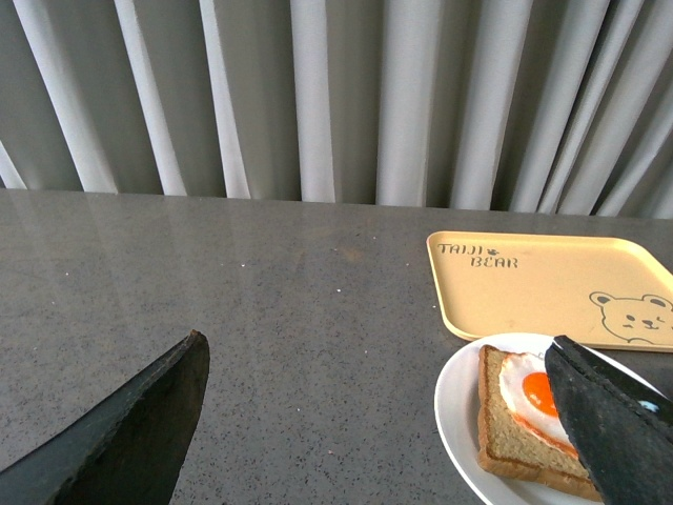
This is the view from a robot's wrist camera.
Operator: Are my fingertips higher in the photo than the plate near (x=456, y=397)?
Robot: Yes.
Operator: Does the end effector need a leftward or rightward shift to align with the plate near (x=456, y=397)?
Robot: Right.
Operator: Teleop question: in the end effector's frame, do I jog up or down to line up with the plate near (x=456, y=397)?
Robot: Down.
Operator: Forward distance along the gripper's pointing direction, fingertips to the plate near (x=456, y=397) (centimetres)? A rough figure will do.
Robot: 17 cm.
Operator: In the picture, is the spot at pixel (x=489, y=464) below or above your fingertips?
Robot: Below.
